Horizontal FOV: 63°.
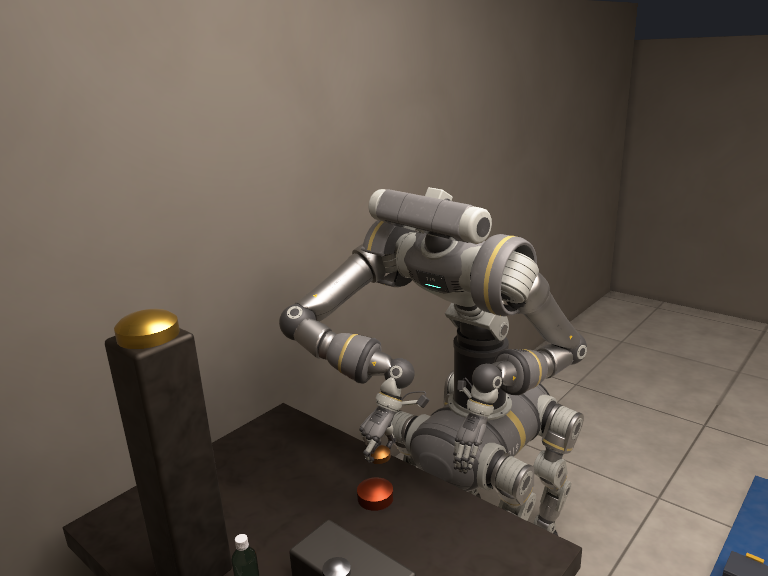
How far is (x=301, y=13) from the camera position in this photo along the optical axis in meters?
1.787

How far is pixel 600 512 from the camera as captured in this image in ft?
7.499

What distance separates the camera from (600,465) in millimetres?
2536

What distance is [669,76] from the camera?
363.3 cm

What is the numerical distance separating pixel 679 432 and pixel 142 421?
2.386m

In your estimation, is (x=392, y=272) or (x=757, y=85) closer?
(x=392, y=272)

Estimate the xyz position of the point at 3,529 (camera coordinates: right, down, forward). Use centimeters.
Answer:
(-88.2, 56.0, 144.4)

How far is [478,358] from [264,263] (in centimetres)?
69.5

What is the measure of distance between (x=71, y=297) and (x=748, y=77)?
3.524 meters

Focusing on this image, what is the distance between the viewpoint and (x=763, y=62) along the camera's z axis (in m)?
3.317

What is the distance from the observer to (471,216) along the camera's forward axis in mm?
1384

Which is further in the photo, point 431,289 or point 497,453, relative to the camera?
point 497,453

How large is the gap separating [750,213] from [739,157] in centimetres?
32.8

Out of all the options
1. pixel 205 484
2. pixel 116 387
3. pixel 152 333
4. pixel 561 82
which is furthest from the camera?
pixel 561 82

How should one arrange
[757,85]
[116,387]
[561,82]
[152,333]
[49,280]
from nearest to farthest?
[152,333] < [116,387] < [49,280] < [561,82] < [757,85]

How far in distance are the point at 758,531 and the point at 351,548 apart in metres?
1.645

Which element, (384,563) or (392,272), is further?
(392,272)

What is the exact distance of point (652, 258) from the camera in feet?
13.186

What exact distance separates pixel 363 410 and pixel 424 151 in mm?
1019

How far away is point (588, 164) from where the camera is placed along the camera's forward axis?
3.546 m

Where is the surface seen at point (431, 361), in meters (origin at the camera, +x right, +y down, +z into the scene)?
(0.207, 0.320, 2.707)

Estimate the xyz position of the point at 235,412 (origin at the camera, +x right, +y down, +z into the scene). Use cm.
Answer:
(-45.6, 38.2, 191.0)

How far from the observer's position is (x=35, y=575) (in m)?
1.526
